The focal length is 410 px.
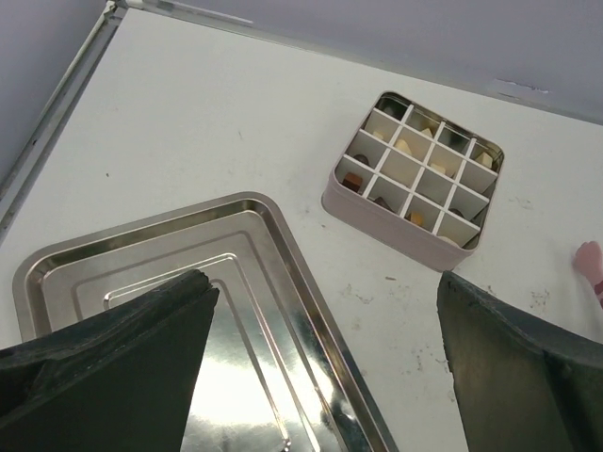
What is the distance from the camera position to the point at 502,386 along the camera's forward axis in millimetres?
84

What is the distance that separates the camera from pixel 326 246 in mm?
465

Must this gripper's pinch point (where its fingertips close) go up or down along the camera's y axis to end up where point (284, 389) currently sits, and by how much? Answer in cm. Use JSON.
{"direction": "down", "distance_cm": 13.5}

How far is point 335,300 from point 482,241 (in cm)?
21.5

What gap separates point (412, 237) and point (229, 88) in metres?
0.317

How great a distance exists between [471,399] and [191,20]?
65.7cm

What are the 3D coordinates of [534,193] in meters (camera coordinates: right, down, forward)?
(0.336, -0.047, 0.559)

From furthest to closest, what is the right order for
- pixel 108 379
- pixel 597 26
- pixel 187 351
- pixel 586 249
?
pixel 597 26
pixel 586 249
pixel 187 351
pixel 108 379

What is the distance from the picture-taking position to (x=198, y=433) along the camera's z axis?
356 millimetres

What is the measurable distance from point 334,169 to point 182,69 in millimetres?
273

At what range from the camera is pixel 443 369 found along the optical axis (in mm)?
414

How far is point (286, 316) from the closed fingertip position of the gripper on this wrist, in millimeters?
280

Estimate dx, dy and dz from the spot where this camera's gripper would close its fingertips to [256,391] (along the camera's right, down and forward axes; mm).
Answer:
(-48, 134, 230)

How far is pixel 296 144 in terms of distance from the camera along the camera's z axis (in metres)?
0.532

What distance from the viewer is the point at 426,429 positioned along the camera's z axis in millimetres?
383

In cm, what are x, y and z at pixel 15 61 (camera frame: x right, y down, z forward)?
(-30.9, -17.8, 46.7)

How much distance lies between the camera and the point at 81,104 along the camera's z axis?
50.9cm

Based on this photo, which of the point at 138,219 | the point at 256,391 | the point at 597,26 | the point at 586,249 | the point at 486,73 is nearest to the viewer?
the point at 256,391

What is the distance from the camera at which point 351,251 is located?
1.531ft

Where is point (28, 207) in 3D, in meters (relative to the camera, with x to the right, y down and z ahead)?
(-0.276, -0.018, 0.435)

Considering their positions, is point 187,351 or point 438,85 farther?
point 438,85

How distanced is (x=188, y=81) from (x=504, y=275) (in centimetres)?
47.8

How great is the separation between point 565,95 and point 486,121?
181 mm

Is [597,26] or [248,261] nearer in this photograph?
[248,261]

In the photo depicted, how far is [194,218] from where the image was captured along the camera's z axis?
45.1 centimetres

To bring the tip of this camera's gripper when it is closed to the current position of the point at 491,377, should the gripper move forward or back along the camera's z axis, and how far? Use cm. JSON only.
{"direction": "back", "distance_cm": 5.8}

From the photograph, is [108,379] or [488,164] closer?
[108,379]
